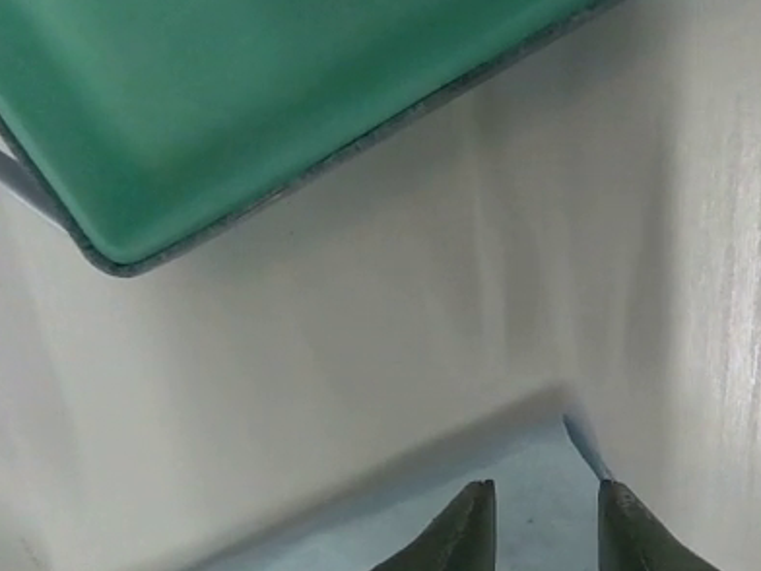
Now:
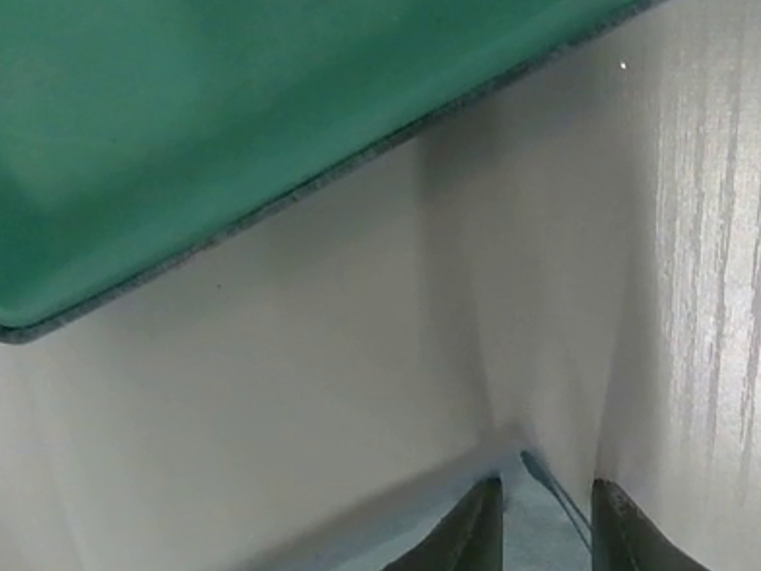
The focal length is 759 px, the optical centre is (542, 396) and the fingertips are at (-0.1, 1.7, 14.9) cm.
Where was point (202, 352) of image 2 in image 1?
[279, 291]
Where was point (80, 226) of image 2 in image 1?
[180, 179]
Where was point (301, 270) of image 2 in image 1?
[365, 217]
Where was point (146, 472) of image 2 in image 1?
[226, 402]
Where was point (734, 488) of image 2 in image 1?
[759, 467]
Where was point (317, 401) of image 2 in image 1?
[376, 342]
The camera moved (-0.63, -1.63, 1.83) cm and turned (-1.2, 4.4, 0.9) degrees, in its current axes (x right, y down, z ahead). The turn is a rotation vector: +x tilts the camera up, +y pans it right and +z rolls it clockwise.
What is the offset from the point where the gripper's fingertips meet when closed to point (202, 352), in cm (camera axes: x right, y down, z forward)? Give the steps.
In image 1: (279, 291)
Lens distortion: small
With the camera's turn undone = (279, 291) rotated by (1.2, -4.4, -0.9) degrees = (209, 276)
Disparity in y = 276 − 352 = -76 px
Pixels from centre = 276 − 396 = -120 px
Depth = (focal length × move down − pixels from centre × move ahead) ÷ disparity = (759 × (-1.63) − (-120) × 1.83) ÷ (-76) = (-1237.17 − (-219.6)) ÷ (-76) = -1017.57 ÷ (-76) = 13.4 cm
Right of the camera = (x − centre x) × depth ÷ focal length = (202 − 542) × 13.4 ÷ 759 = -6.0 cm
Down from the camera = (y − centre y) × depth ÷ focal length = (352 − 396) × 13.4 ÷ 759 = -0.8 cm
Offset = (right, down, depth) − fingertips = (-6.0, -0.8, 13.4) − (-0.1, 1.7, 14.9) = (-5.9, -2.5, -1.5) cm
Would closing now pinch that exact spot? no
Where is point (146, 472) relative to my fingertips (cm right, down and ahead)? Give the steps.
In image 1: (226, 402)
Lens distortion: small
With the camera's turn undone = (226, 402) rotated by (1.2, -4.4, -0.9) degrees = (155, 392)
Disparity in y = 392 − 472 = -80 px
Pixels from centre = 392 − 396 = -4 px
Depth = (focal length × move down − pixels from centre × move ahead) ÷ disparity = (759 × (-1.63) − (-4) × 1.83) ÷ (-80) = (-1237.17 − (-7.32)) ÷ (-80) = -1229.85 ÷ (-80) = 15.4 cm
Right of the camera = (x − centre x) × depth ÷ focal length = (146 − 542) × 15.4 ÷ 759 = -8.0 cm
Down from the camera = (y − centre y) × depth ÷ focal length = (472 − 396) × 15.4 ÷ 759 = 1.5 cm
Offset = (right, down, depth) − fingertips = (-8.0, 1.5, 15.4) − (-0.1, 1.7, 14.9) = (-7.9, -0.2, 0.5) cm
Would closing now pinch that exact spot? no
